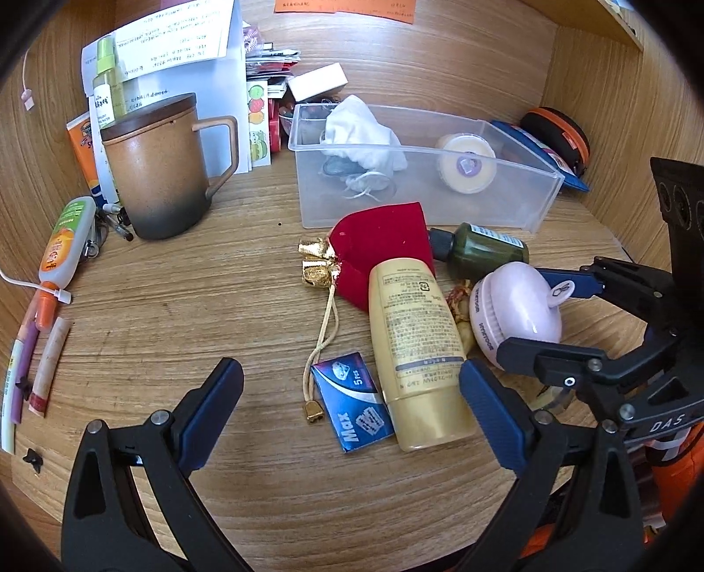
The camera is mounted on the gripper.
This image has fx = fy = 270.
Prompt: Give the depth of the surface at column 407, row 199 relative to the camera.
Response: ~208mm

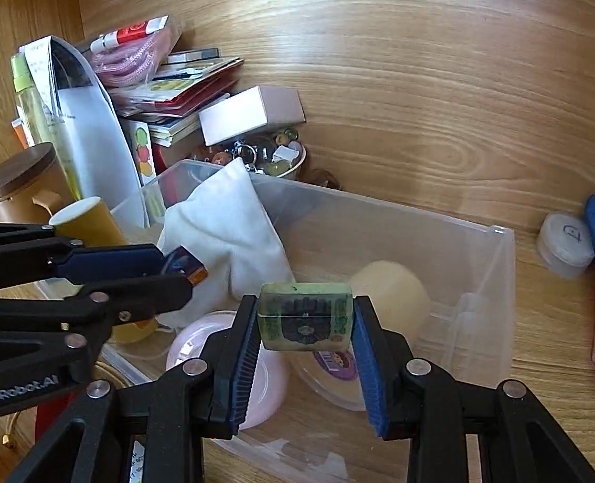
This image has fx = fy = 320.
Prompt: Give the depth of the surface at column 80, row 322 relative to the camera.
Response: ~93mm

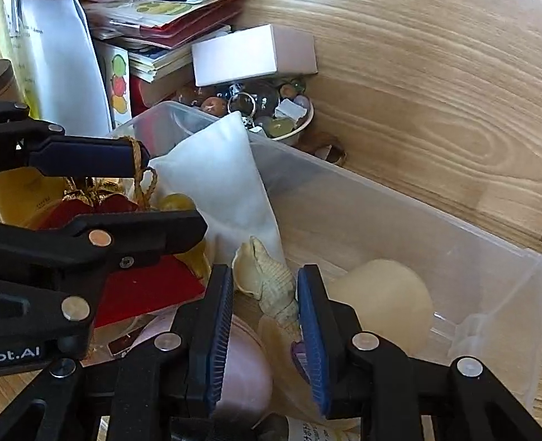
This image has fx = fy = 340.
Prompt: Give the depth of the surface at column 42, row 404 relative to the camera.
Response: ~54mm

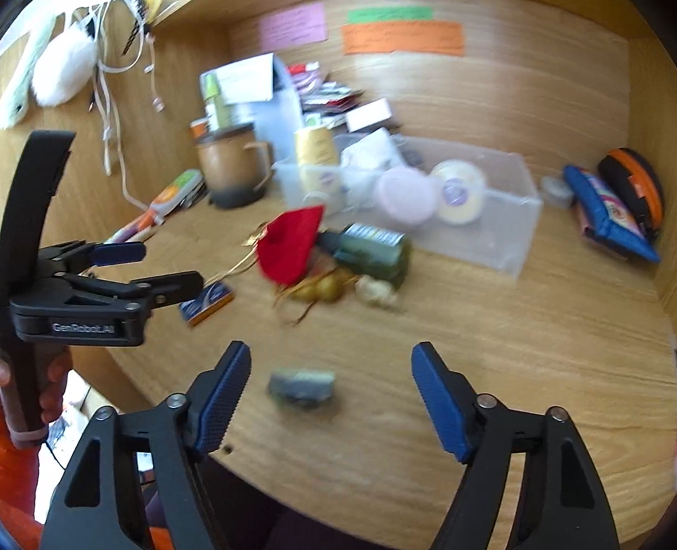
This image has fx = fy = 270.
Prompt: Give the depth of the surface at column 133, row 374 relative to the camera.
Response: ~158mm

